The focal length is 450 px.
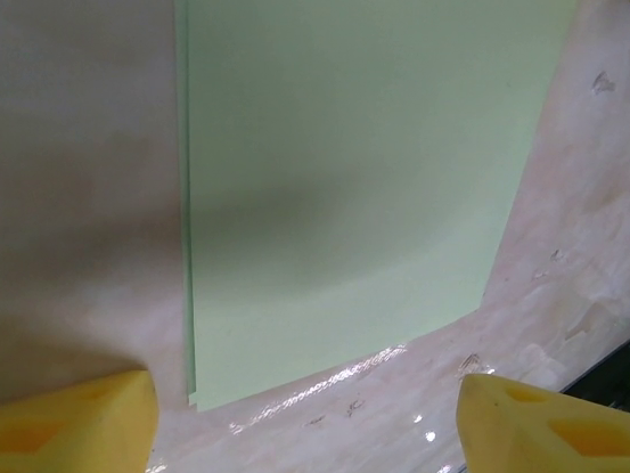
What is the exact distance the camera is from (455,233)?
13.0cm

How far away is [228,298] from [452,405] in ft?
0.48

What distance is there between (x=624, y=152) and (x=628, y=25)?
0.06m

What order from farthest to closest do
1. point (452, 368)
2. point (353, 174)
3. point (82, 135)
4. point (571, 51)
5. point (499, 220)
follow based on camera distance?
point (452, 368) > point (499, 220) > point (571, 51) > point (353, 174) > point (82, 135)

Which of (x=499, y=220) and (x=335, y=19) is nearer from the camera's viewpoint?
(x=335, y=19)

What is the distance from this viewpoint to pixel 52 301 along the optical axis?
0.241ft

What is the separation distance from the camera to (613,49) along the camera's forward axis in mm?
128

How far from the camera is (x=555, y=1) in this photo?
0.341 feet

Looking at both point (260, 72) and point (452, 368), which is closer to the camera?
point (260, 72)

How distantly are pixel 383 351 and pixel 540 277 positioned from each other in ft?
0.27

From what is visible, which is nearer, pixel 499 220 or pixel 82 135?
pixel 82 135

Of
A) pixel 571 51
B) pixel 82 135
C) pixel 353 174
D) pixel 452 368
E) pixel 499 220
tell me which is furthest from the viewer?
pixel 452 368

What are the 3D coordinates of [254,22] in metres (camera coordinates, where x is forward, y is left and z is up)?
(0.068, 0.009, 0.033)

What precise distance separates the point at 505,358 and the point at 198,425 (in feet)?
0.50

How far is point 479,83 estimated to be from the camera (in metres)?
0.10

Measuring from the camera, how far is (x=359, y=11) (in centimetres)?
7.7

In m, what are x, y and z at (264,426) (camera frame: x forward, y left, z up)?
(0.128, 0.014, -0.054)

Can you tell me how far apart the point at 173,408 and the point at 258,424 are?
0.100 ft

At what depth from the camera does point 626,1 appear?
0.12 meters

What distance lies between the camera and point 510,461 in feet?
0.24

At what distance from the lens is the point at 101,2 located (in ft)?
0.18

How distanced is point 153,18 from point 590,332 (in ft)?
0.97

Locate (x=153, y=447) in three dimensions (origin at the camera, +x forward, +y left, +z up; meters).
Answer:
(0.107, 0.039, -0.051)
